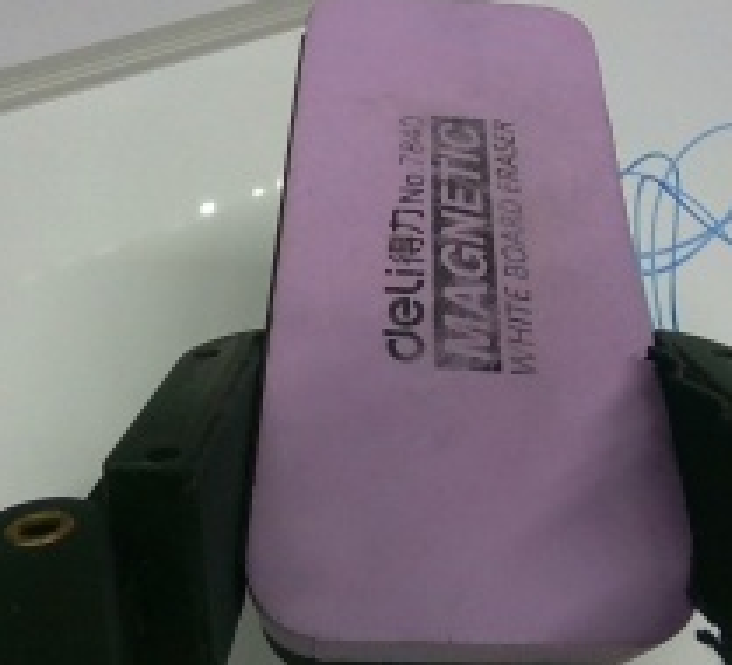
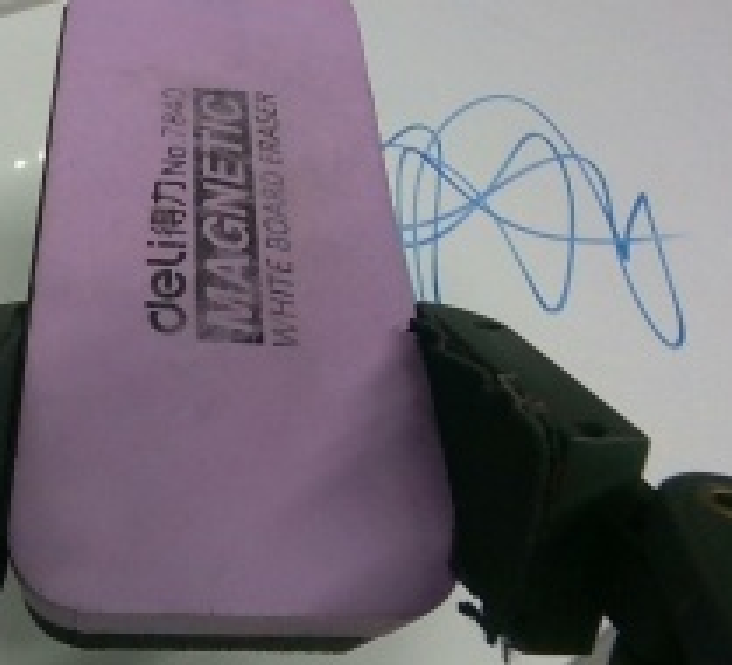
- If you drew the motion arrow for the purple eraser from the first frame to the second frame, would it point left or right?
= left
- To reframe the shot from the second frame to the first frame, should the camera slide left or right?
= left
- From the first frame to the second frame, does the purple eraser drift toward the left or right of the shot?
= left
